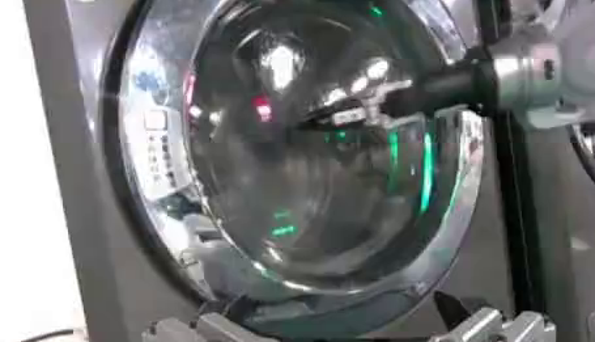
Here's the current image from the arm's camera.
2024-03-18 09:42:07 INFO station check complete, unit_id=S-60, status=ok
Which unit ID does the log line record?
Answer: The log line records the unit ID S-60.
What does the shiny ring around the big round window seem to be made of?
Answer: Chrome or polished metal
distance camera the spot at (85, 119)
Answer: I'd say 471 mm.
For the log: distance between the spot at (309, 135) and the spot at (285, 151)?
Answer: I'd say 42 mm.
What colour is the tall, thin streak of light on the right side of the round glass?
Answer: Green
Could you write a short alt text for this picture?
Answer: A robot arm reaches across the front of a machine with a round glass window.
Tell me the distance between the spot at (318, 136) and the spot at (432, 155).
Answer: Around 172 mm.
